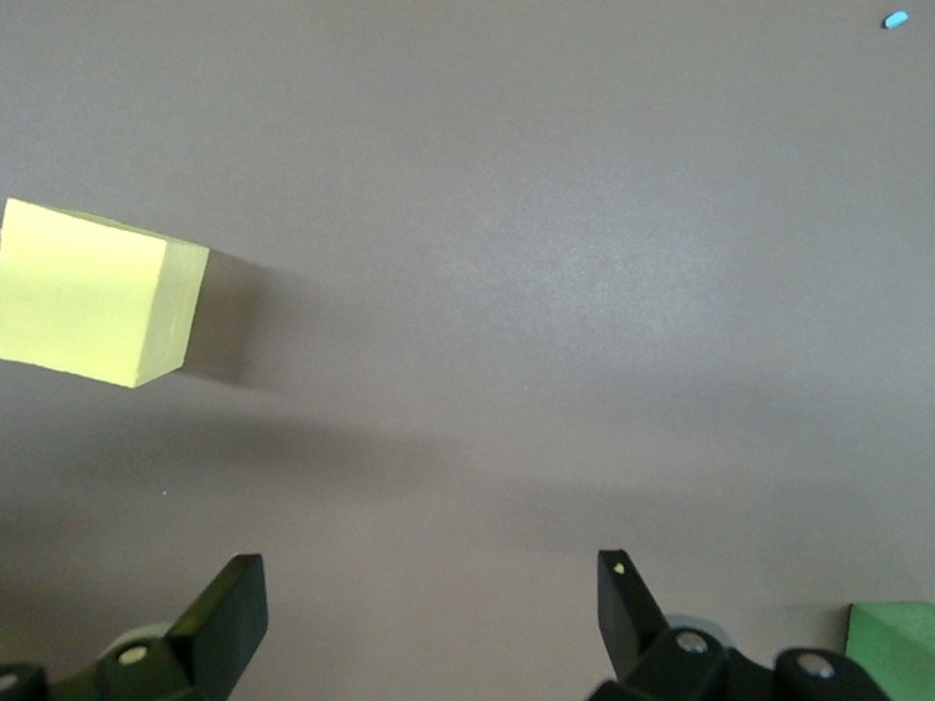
<question>What lateral offset separates the green cube at (891,643) from the gripper's fingertips? (in m) Roughly is fine. Return JSON. Use signs: + is right.</question>
<answer>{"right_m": 0.27}</answer>
<question>In end-effector terms, how much left/right and up/down until the tool tip points at the loose yellow block at (97,292)? (in m) Roughly is fine. Return JSON. Positive means right and up.</question>
<answer>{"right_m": -0.14, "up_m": 0.08}</answer>
<question>Camera-to-loose yellow block at (97,292) range? (in m) Roughly is fine. Return JSON.</question>
<answer>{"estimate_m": 0.23}</answer>
<question>gripper pushed 0.4m where it points... still short of the green cube at (891,643)? Return JSON.</question>
<answer>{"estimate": false}</answer>
